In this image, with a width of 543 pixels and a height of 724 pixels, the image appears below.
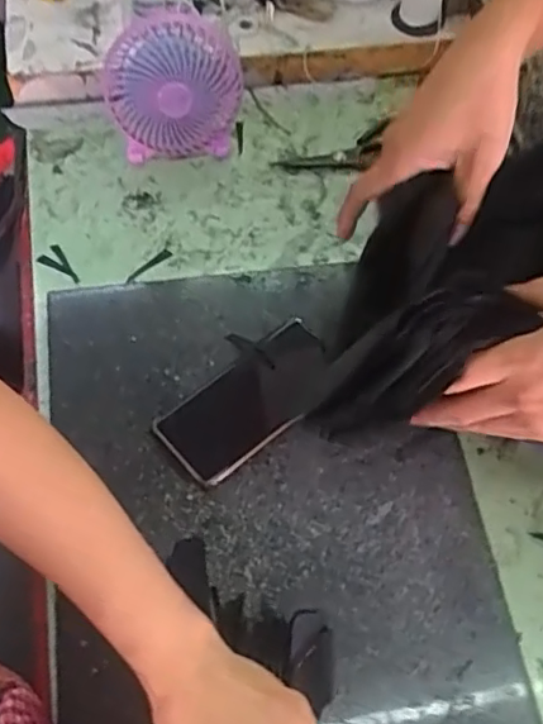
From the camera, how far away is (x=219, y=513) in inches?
22.12

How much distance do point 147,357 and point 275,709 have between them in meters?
0.339

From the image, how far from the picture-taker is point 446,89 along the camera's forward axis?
59.0cm

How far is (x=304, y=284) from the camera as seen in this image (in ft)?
2.250

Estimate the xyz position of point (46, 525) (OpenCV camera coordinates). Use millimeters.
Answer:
(-123, 90, 386)

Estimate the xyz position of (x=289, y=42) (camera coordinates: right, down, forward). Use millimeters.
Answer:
(19, -352, 847)

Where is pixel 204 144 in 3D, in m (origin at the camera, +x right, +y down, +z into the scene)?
(-0.070, -0.222, 0.773)

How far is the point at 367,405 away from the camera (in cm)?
41.3

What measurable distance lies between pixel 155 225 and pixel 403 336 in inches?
14.84

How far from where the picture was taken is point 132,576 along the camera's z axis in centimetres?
39.3

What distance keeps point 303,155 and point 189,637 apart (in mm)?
561

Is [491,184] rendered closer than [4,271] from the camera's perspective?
Yes

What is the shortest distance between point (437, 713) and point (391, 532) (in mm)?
135

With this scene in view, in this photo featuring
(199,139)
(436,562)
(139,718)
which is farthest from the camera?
(199,139)

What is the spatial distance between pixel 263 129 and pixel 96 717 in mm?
616

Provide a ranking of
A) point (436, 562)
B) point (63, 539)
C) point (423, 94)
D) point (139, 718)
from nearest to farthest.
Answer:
point (63, 539) < point (139, 718) < point (436, 562) < point (423, 94)

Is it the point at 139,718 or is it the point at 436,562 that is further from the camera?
the point at 436,562

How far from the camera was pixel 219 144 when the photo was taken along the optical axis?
788 millimetres

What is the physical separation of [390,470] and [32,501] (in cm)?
30.2

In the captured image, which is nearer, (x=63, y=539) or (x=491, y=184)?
(x=63, y=539)

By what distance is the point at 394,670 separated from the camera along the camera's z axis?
1.661ft

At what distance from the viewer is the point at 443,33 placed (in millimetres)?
853

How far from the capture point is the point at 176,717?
14.58 inches
